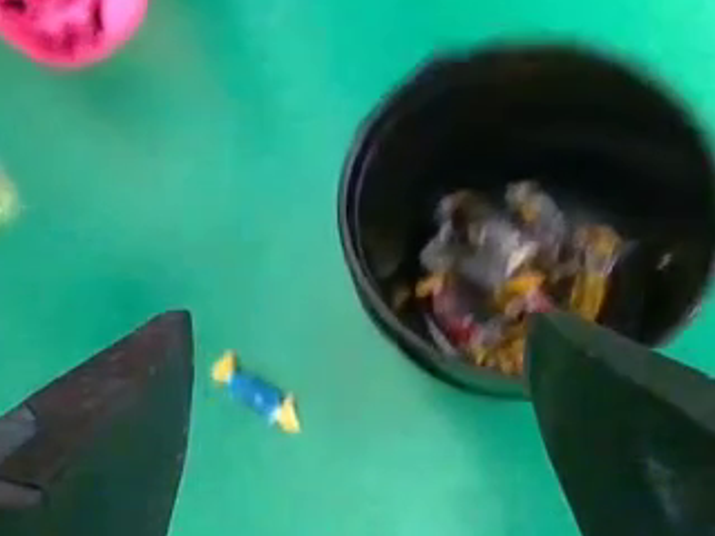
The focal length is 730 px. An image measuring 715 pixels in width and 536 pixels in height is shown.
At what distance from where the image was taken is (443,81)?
0.32 metres

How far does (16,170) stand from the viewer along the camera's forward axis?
491 mm

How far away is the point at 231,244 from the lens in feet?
1.44

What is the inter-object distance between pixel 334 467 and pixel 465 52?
21.6cm

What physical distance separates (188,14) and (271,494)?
1.093ft

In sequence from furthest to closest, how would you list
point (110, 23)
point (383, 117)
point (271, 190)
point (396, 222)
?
point (110, 23), point (271, 190), point (396, 222), point (383, 117)

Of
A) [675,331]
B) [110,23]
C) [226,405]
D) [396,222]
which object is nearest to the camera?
[675,331]

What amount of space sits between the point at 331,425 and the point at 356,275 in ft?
0.43

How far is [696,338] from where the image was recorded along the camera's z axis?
36.9 cm

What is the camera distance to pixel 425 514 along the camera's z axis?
1.204 feet

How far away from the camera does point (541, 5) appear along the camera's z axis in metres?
0.45

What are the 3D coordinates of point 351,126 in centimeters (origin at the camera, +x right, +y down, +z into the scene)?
(-0.4, -8.8, 44.8)

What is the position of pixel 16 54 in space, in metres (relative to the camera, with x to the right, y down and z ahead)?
(-0.262, -0.163, 0.528)

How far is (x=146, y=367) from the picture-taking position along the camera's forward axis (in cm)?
8.3

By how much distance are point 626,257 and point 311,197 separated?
0.18m

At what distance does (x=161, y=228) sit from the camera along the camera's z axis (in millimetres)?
450

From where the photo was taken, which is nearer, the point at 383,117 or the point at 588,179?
the point at 383,117

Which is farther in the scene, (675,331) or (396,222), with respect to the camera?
(396,222)

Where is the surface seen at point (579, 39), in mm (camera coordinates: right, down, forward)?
(133, -138, 437)

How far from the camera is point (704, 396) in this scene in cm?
8.0

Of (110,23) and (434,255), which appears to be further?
(110,23)

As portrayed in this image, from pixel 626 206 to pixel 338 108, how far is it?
0.18 m
